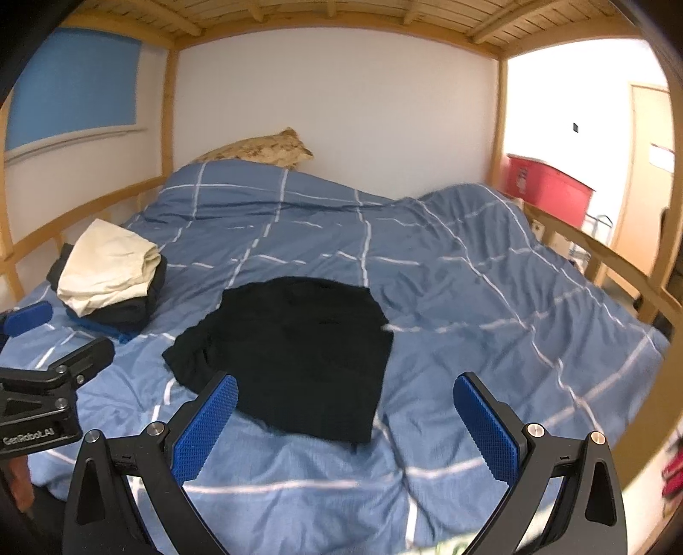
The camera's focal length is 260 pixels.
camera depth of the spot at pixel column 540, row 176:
0.912 m
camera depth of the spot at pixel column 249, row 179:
0.892 m
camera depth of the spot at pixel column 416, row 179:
1.272 m
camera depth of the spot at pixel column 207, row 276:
0.561 m
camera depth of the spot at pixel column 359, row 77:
1.008 m
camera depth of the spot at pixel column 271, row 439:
0.262 m
